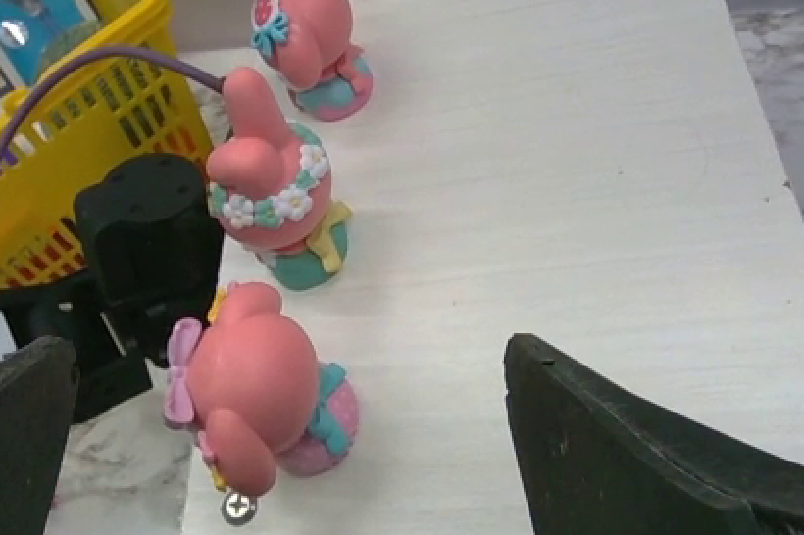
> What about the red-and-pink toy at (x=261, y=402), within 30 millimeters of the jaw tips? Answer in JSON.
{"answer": false}
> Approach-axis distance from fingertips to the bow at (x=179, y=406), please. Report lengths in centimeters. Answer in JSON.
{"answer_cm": 2.1}
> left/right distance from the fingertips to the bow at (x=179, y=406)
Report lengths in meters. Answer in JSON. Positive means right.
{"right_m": -0.031}
